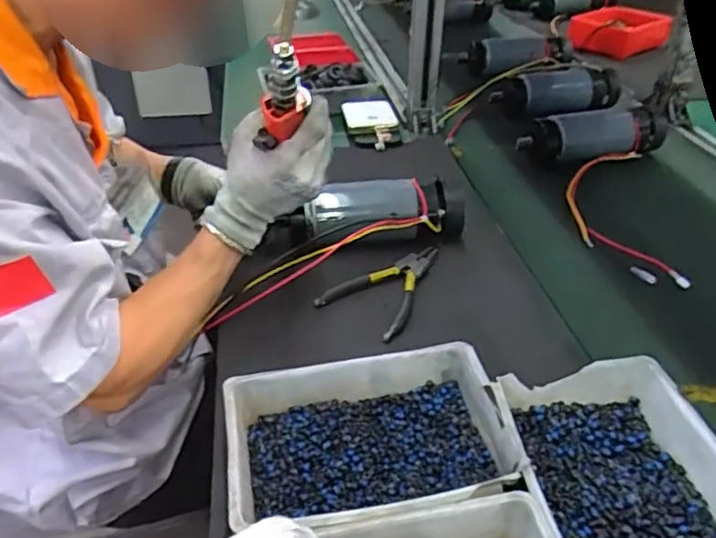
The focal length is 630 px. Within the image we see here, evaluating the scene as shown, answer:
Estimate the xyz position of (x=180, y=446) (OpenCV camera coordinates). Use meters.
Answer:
(-0.193, 0.192, 0.685)

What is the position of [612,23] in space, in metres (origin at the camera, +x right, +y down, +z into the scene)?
(0.607, -0.585, 1.507)

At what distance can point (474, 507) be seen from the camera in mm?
412

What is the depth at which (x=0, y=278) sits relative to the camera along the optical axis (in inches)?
18.23

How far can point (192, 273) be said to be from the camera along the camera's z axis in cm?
57.0

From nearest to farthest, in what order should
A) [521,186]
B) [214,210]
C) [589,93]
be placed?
1. [214,210]
2. [521,186]
3. [589,93]

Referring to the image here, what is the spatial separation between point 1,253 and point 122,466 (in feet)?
0.900

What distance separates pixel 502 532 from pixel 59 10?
1.854ft

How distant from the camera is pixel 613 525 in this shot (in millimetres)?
443

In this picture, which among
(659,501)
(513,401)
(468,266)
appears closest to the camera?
(659,501)

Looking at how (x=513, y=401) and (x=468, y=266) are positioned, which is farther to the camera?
(x=468, y=266)

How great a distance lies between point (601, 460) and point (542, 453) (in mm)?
46

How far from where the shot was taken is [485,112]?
113.4cm

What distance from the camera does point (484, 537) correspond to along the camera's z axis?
1.379 feet

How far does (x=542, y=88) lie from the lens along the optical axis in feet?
3.685

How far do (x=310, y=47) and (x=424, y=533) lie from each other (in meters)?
1.016

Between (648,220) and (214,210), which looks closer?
(214,210)

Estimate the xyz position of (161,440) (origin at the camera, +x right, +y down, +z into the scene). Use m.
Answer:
(-0.208, 0.181, 0.668)

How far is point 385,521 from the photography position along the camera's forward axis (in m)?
0.403

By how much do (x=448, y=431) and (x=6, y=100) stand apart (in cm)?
44.1

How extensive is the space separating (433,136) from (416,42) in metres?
0.155

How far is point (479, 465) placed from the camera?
0.481 m

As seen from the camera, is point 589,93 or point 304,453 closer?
point 304,453
